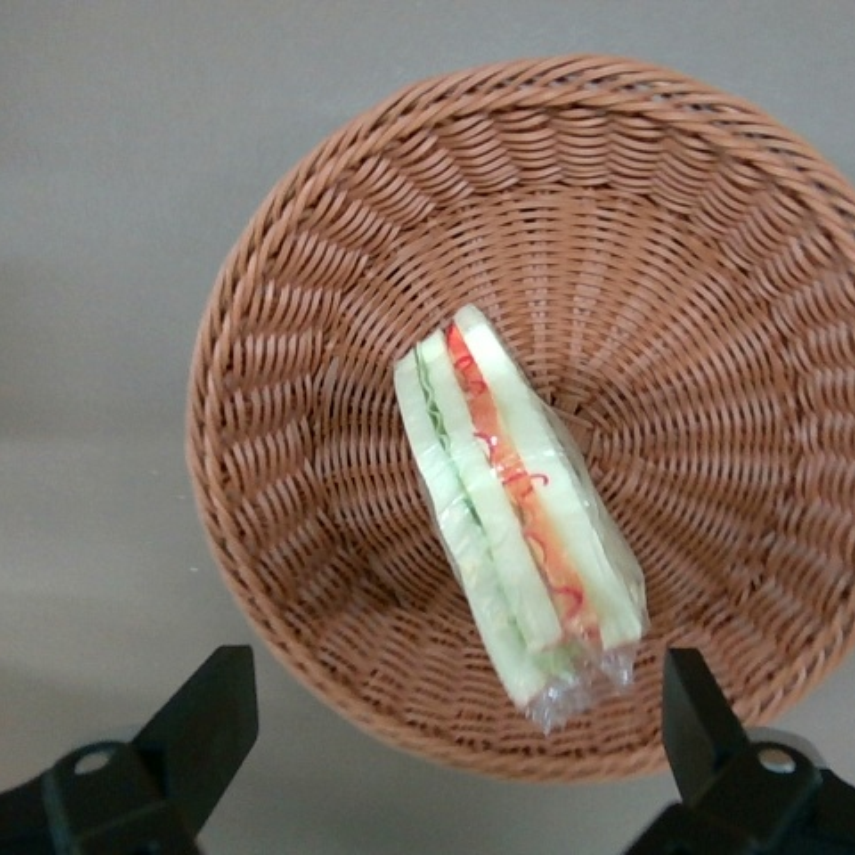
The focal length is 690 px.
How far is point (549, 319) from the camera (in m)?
0.297
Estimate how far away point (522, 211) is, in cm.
29.2
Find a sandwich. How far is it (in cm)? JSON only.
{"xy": [515, 515], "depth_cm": 23.5}
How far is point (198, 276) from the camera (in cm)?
31.4
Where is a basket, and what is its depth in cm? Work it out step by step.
Pixel: (745, 321)
Edge pixels: (534, 61), (585, 775)
Size in the image = √((585 - 534)² + (775 - 61)²) = 716 px
Real size ≈ 28.6 cm
Depth = focal length · real size / size in the image = 690 · 28.6 / 716 = 27.6 cm
